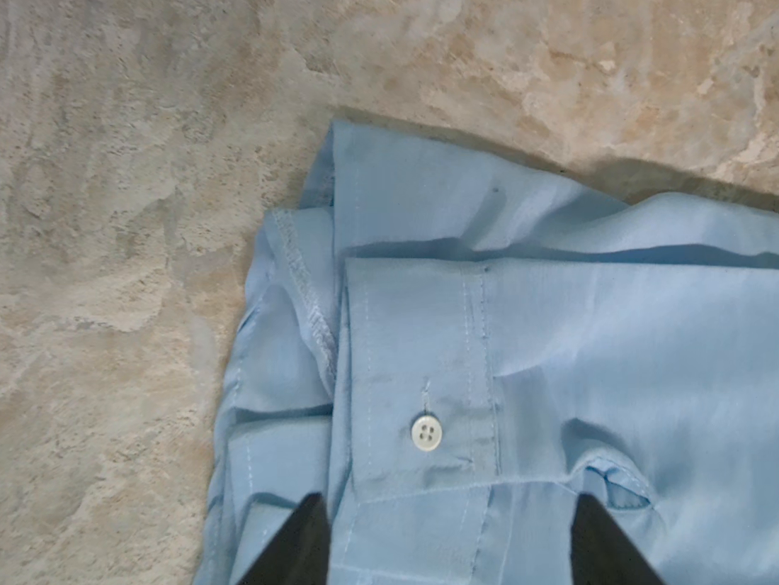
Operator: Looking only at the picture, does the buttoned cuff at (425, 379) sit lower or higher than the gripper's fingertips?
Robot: higher
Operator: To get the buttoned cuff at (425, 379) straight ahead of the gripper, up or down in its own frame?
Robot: down
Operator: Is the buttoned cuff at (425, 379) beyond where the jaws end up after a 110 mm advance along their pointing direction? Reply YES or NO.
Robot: NO
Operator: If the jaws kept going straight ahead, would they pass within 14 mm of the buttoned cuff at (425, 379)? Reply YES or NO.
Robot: NO
